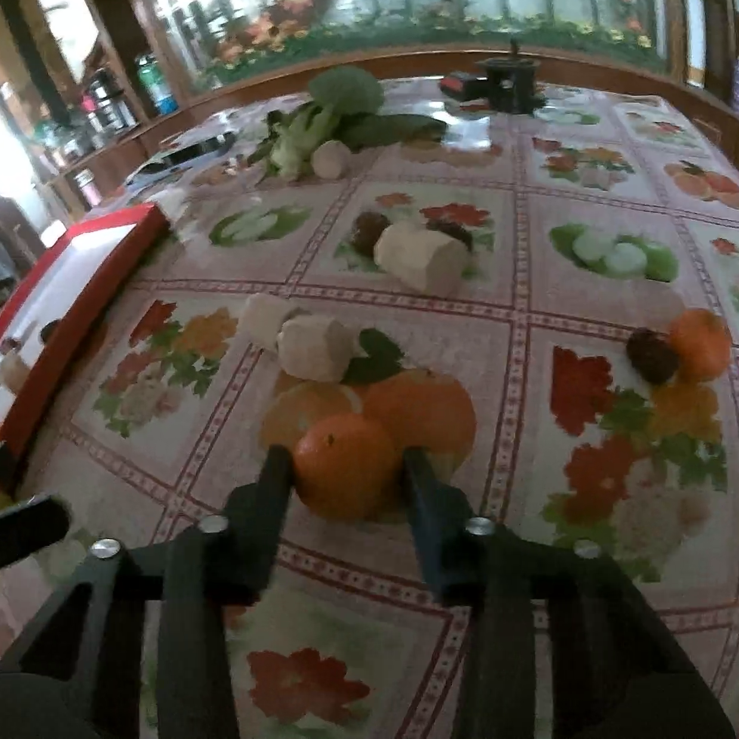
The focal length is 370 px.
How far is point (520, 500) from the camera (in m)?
0.109
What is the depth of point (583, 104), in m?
0.283
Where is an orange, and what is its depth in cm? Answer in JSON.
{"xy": [346, 463], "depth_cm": 10.5}
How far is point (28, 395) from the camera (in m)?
0.177
